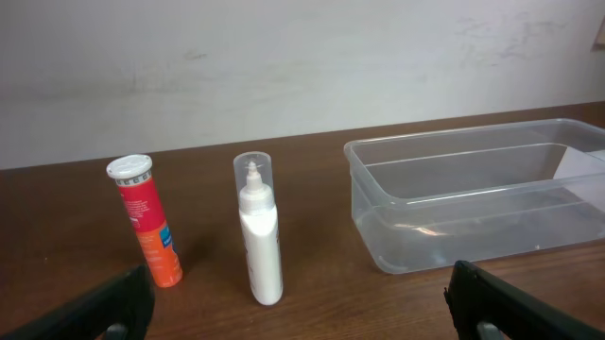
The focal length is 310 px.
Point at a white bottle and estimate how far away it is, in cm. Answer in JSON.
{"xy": [257, 202], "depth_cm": 23.9}
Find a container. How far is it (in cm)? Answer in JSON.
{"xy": [474, 194], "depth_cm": 26.7}
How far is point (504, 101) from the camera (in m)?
0.723
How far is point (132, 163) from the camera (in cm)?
25.5
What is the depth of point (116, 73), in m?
0.523
